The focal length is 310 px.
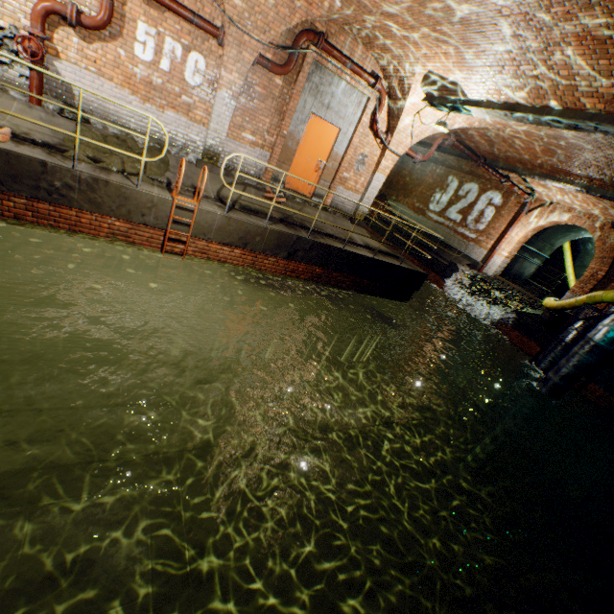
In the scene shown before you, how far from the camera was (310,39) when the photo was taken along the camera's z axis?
24.5 feet

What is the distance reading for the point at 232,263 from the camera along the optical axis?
773 cm

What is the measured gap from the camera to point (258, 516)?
23.1ft

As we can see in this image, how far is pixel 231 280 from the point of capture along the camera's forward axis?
8000 millimetres

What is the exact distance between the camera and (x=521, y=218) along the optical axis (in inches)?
586

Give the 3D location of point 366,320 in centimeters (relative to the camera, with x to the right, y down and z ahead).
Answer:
(216, 51, 1123)

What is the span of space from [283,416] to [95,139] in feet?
27.5

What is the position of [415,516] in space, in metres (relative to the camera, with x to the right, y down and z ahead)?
(3.10, 5.96, 8.73)

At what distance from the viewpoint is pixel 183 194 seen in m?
6.92

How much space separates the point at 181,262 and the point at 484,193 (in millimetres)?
16743

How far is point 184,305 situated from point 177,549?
510 centimetres

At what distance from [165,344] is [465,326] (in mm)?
13080

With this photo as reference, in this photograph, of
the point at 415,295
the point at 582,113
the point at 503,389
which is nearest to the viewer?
the point at 582,113

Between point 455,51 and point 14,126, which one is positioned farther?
point 455,51

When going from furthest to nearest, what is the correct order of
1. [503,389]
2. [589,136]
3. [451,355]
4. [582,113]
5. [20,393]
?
[451,355] > [503,389] > [589,136] > [20,393] > [582,113]

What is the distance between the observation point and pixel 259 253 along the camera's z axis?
310 inches

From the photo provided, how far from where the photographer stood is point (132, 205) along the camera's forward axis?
606 cm

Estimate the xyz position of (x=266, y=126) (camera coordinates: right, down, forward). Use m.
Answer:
(-1.10, -4.89, 8.30)

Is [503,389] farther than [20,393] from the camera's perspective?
Yes

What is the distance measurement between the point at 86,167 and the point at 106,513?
6.62 meters

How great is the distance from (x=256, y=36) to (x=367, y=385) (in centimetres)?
1117

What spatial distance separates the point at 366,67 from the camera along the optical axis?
334 inches

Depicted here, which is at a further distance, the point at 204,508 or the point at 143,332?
the point at 143,332
